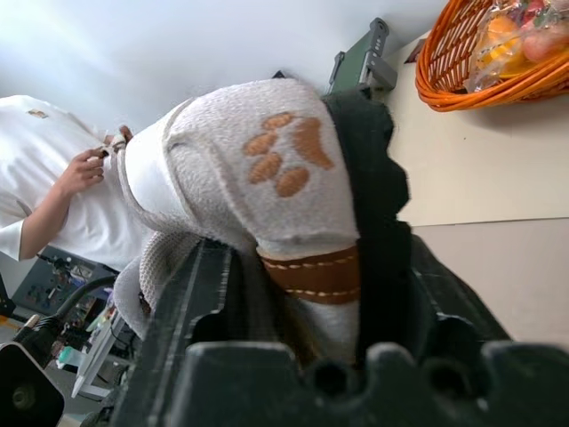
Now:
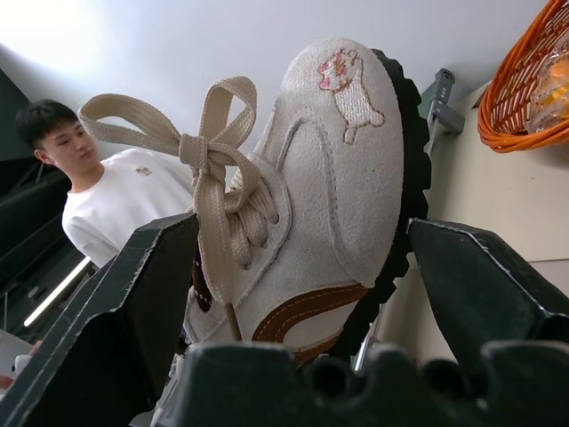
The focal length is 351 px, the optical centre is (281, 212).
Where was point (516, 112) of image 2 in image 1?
[451, 69]
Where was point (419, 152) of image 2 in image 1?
moved
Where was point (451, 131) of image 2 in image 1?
[383, 86]
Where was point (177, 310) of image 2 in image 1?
on the gripper
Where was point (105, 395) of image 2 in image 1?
on the gripper
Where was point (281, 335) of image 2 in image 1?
hidden
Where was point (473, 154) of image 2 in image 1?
[405, 112]
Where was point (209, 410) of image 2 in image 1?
on the gripper
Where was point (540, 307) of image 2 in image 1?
on the gripper
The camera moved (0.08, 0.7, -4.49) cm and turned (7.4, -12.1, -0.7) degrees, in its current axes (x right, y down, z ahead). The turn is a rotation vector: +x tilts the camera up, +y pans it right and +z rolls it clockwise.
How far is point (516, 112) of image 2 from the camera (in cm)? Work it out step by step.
In image 1: (451, 69)
Lens distortion: small
Without the rotation = (451, 69) rotated by (-7.4, 12.1, 0.7) degrees = (545, 107)
Disparity in x = 545 - 516 = 29 px
Pixels from centre = 545 - 281 = 264 px
Depth = (focal length * move right - pixels from centre * move ahead) / disparity = (351 * 0.08 - 264 * (-4.49)) / 29 = (28.08 - (-1185.36)) / 29 = 1213.44 / 29 = 41.8 cm
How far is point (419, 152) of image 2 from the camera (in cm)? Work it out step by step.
In image 1: it moved, so can't triangulate
Depth ≈ 12.5 cm
